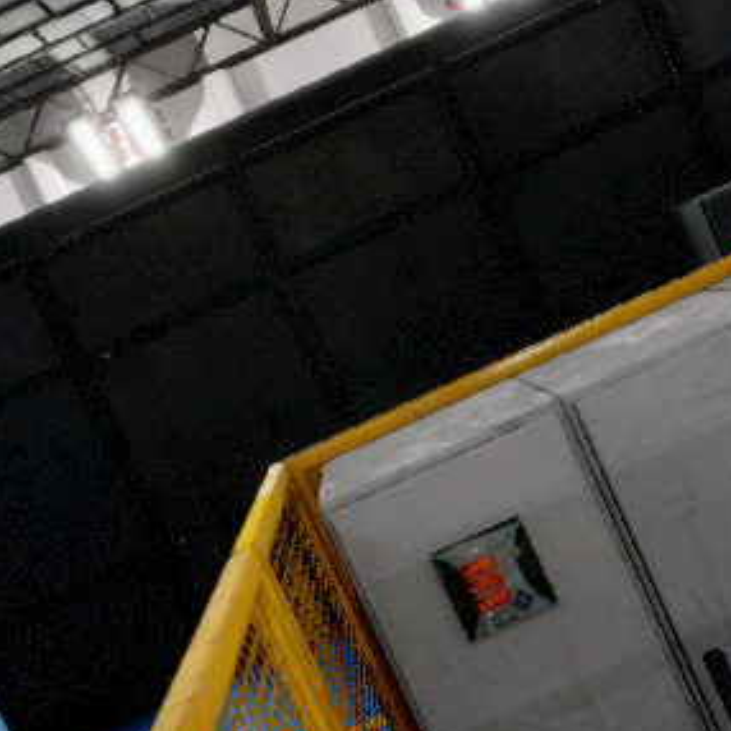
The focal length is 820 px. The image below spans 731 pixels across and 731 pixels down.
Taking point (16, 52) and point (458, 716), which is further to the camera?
point (16, 52)

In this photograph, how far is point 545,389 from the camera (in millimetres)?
2325

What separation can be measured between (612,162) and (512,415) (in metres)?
5.78

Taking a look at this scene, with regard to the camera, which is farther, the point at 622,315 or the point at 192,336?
the point at 192,336

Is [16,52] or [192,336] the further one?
[16,52]

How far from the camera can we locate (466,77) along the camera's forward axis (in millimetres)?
7221

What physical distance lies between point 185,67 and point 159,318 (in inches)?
436

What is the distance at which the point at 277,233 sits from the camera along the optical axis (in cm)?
730

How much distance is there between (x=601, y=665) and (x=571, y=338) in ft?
3.56

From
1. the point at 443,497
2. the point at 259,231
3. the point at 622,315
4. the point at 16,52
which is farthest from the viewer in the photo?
the point at 16,52

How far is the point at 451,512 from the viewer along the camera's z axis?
7.03ft

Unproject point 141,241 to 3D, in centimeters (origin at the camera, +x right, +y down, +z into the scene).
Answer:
(-201, -113, 727)

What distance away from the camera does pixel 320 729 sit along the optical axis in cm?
182

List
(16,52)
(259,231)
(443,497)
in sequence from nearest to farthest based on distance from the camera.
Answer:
(443,497) < (259,231) < (16,52)

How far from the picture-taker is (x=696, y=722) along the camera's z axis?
2.21m

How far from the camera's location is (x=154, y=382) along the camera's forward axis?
291 inches

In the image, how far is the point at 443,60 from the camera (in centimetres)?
715

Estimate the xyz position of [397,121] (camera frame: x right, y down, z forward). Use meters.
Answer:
(0.28, -2.20, 7.24)

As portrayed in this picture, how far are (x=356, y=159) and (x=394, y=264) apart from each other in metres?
1.00

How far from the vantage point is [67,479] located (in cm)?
743

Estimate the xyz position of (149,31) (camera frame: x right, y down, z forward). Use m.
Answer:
(-4.33, -6.72, 16.08)

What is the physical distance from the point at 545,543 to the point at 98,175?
16.1 m

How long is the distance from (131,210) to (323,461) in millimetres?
5077
